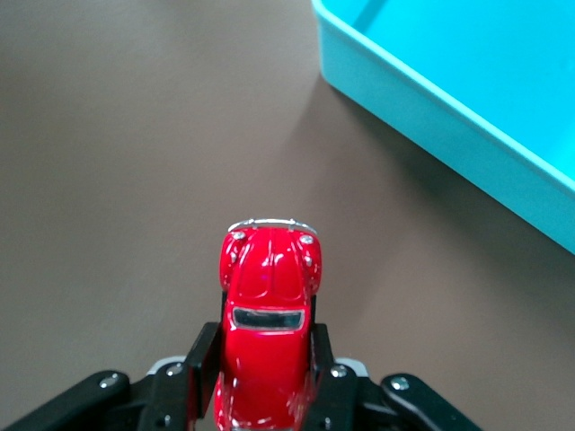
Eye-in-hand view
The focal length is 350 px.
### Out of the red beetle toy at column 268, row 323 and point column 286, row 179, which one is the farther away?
point column 286, row 179

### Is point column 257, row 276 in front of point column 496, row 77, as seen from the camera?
yes

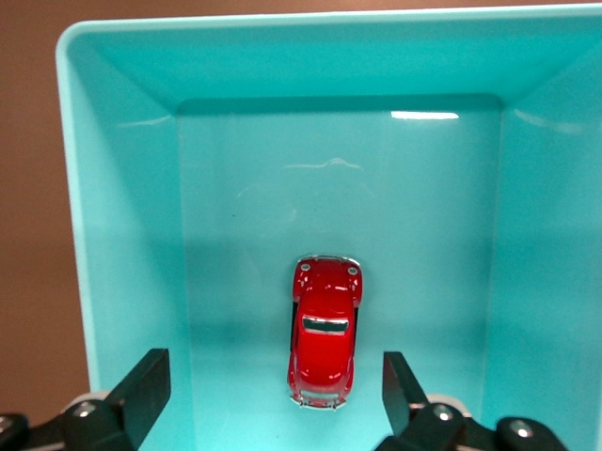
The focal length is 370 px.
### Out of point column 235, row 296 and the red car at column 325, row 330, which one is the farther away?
point column 235, row 296

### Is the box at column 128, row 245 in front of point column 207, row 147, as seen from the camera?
yes

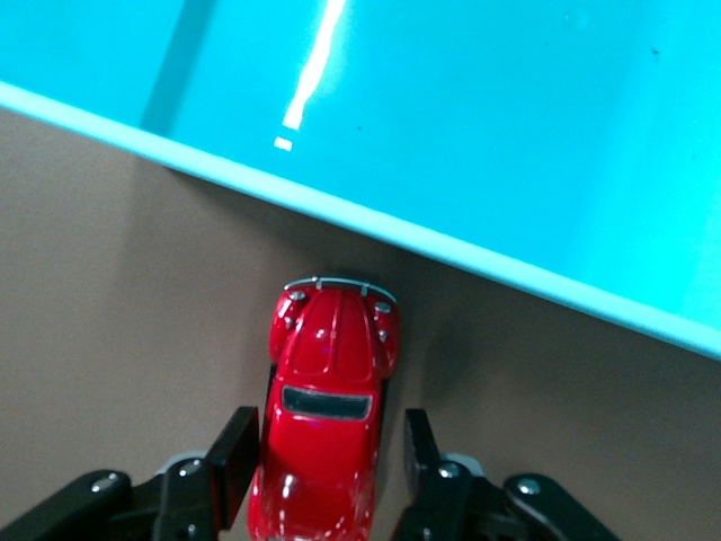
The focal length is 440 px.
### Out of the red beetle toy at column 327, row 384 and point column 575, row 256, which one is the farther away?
point column 575, row 256

